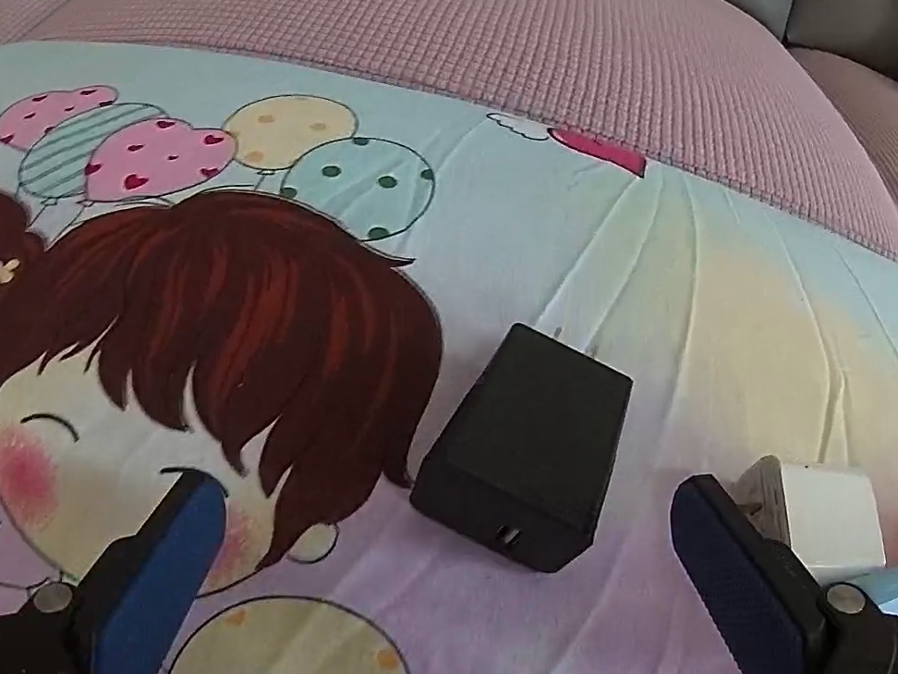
Before I go further, how long is the black charger at pixel <526, 447>? No need to be exact. Say it as you would aloud.
=> two inches
What is the distance between the camera and the white charger at pixel <821, 508>? No need to be exact. Say it as you would aloud.
=> five inches
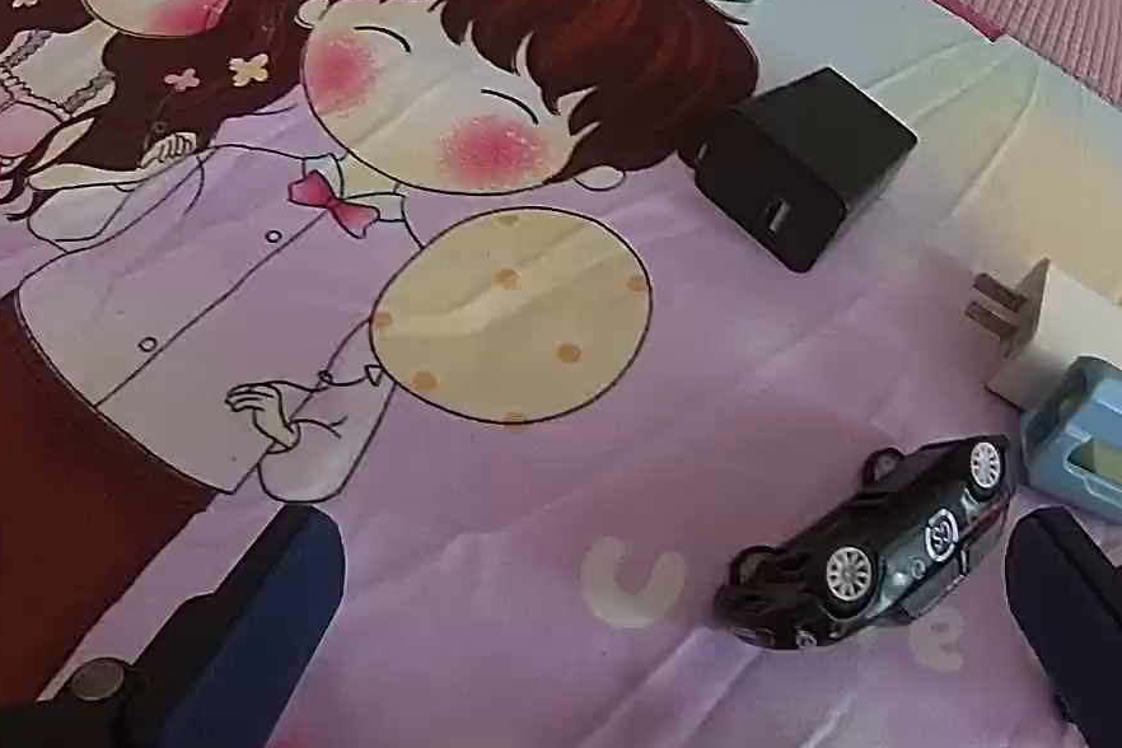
What is the distance between the camera and the white plug adapter? No need to be exact. Say it as you would aloud.
=> seven inches
